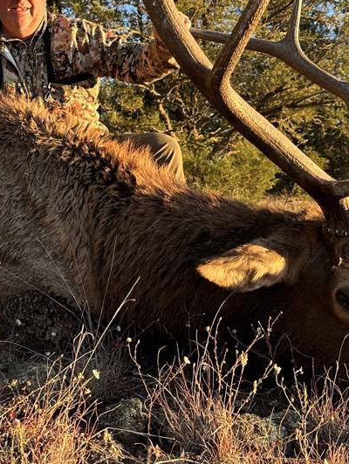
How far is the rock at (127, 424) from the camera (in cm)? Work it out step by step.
Endpoints: (101, 426), (141, 400)
Actual size ≈ 18.9 cm
Apparent size = sqrt((141 - 101)^2 + (426 - 400)^2) = 48 px
Focal length ≈ 580 px
Depth = focal length * actual size / apparent size = 580 * 18.9 / 48 = 228.4 cm
